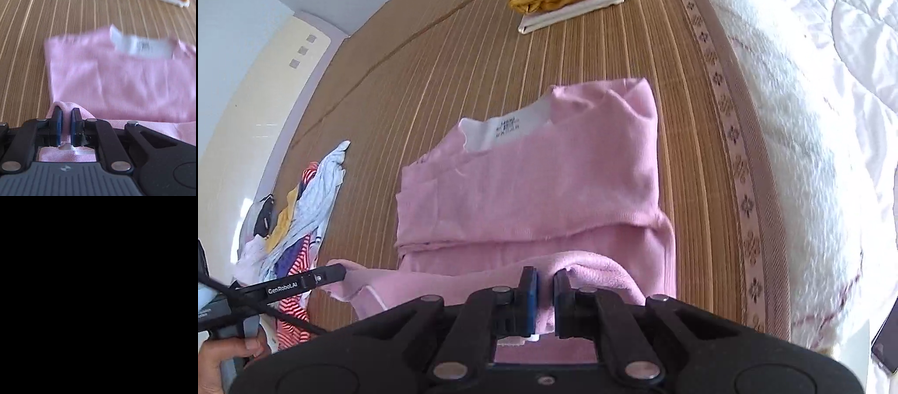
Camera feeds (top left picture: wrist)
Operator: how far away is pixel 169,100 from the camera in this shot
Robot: approx. 0.331 m
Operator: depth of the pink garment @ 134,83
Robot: approx. 0.326 m
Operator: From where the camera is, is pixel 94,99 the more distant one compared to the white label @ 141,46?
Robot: no
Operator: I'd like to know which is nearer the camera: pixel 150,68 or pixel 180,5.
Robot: pixel 150,68
